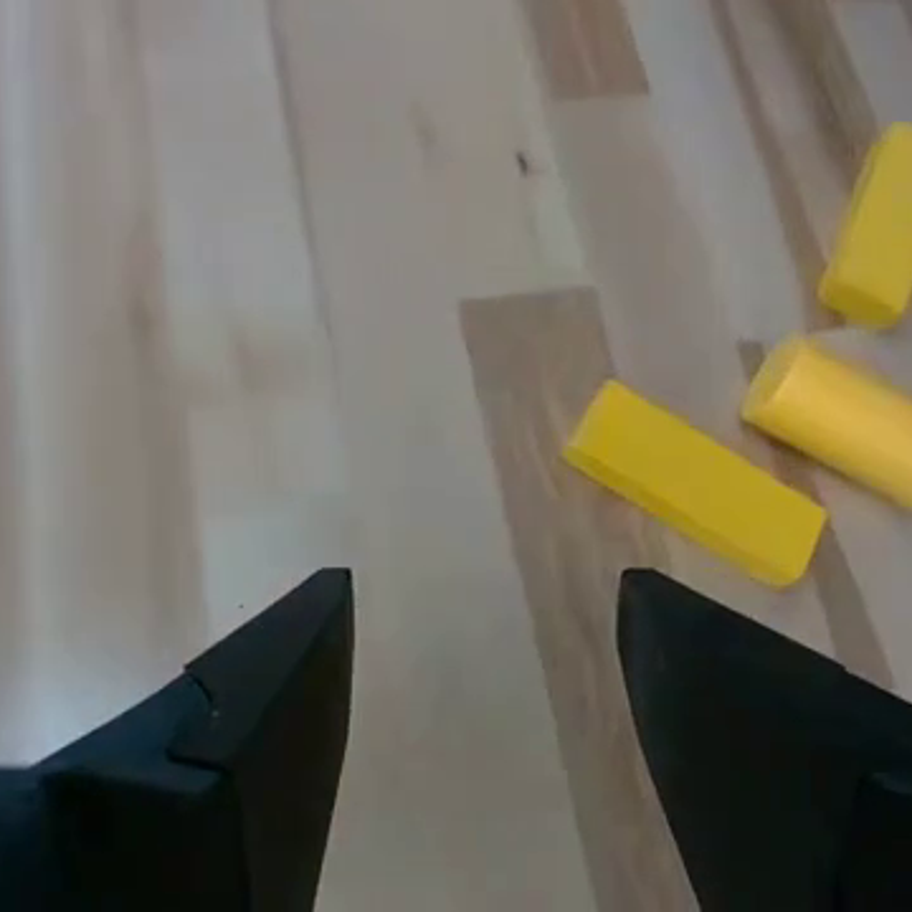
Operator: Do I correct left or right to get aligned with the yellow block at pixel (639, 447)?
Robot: Right
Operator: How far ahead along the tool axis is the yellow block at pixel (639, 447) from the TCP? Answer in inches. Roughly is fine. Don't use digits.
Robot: Five inches
